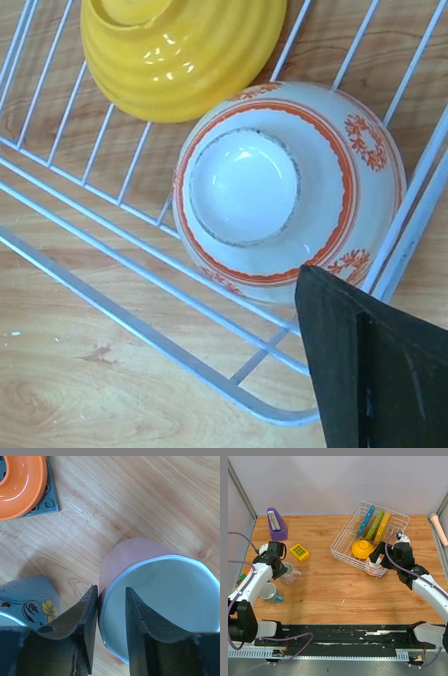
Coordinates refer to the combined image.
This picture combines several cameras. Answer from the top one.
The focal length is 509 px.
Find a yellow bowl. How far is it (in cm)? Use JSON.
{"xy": [188, 18], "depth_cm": 24.1}
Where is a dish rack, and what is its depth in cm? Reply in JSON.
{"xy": [58, 269], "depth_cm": 21.5}
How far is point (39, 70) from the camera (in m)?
0.372
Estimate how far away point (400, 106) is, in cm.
25.6
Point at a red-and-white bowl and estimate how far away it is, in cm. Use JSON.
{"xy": [288, 195], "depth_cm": 19.5}
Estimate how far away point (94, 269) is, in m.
0.339
